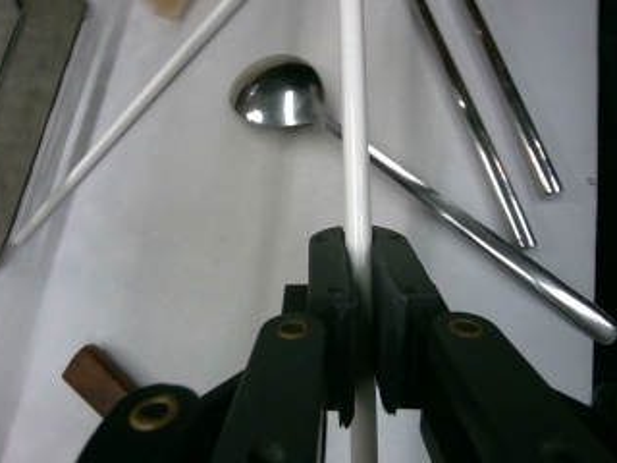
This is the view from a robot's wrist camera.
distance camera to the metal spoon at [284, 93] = 0.178 meters
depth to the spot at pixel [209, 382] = 0.161 meters
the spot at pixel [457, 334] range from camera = 0.067 meters
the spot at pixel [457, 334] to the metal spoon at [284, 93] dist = 0.139 meters
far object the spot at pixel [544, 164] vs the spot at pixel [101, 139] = the spot at pixel [101, 139]
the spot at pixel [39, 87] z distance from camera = 0.197 meters
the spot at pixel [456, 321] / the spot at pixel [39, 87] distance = 0.213 meters
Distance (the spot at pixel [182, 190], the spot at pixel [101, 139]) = 0.052 meters
